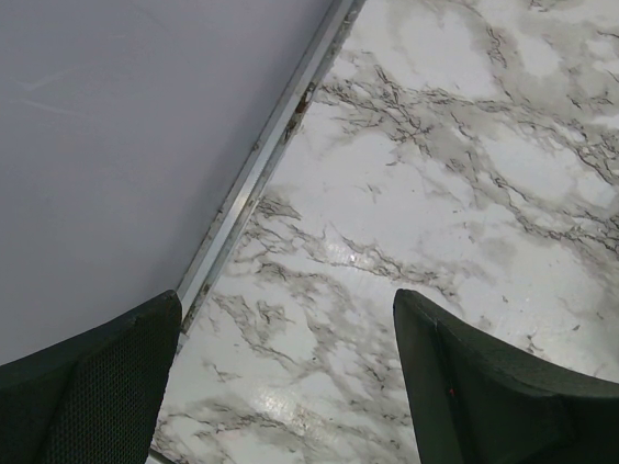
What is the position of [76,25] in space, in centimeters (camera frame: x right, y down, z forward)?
(-10.0, -8.8, 18.5)

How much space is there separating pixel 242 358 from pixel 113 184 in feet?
0.58

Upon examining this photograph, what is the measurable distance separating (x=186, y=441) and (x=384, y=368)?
173 millimetres

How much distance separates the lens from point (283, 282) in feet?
1.19

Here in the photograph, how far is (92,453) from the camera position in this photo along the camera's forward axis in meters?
0.09

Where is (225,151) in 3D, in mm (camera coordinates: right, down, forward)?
(-72, -68, 369)

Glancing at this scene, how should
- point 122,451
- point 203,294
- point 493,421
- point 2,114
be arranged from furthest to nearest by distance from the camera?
point 203,294 > point 2,114 > point 122,451 > point 493,421

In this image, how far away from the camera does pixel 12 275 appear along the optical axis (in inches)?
8.37

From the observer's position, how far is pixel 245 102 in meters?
0.36

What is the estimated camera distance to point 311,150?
382mm

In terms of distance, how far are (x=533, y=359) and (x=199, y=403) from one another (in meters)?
0.32

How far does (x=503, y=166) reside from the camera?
1.174 ft

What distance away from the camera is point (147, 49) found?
8.97 inches

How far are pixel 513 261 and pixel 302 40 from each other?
10.68 inches

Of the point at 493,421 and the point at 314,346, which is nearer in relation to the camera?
the point at 493,421

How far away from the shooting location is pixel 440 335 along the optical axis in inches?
3.98

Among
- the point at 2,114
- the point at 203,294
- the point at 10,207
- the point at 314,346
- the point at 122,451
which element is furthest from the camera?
the point at 203,294

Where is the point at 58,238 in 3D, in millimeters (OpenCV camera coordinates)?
(-136, 4, 230)

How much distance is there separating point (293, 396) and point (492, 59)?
33.3 centimetres

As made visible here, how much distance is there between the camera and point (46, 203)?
0.696ft

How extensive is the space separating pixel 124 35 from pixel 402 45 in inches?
10.29

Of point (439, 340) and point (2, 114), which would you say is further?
point (2, 114)

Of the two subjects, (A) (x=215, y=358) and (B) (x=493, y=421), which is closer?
(B) (x=493, y=421)
